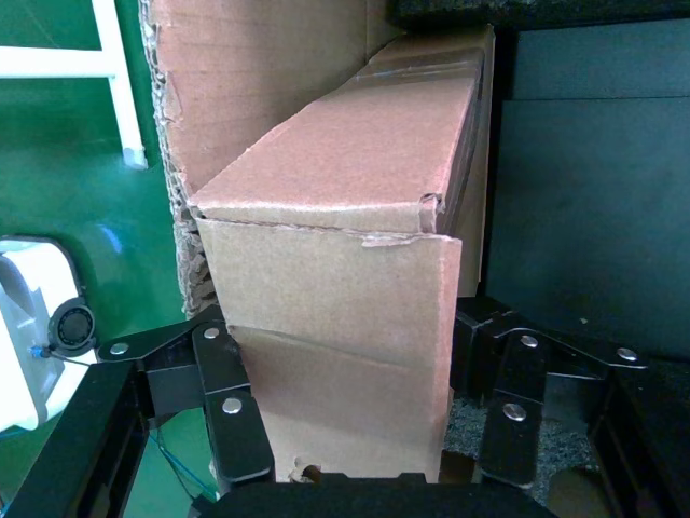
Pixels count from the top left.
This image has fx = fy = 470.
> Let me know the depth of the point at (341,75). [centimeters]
22.0 cm, roughly.
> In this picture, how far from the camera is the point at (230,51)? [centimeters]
Looks like 15.4 cm.
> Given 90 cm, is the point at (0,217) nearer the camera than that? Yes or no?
no
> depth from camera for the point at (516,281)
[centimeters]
About 35.7 cm from the camera.
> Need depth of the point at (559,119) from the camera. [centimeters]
29.9 cm, roughly.
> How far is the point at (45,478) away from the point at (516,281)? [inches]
It comes to 13.1 in.
